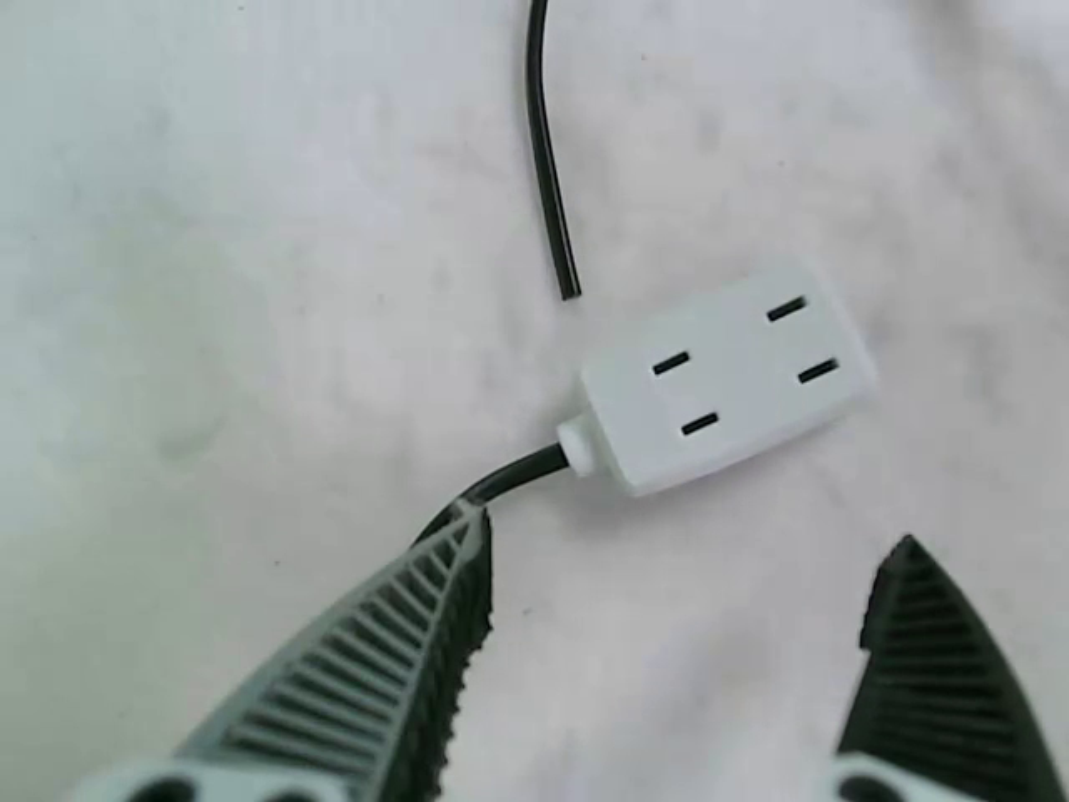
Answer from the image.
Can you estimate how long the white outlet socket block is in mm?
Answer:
46 millimetres
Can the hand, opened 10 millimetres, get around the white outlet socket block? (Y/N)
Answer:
N
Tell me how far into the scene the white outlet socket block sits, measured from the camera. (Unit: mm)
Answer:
131 millimetres
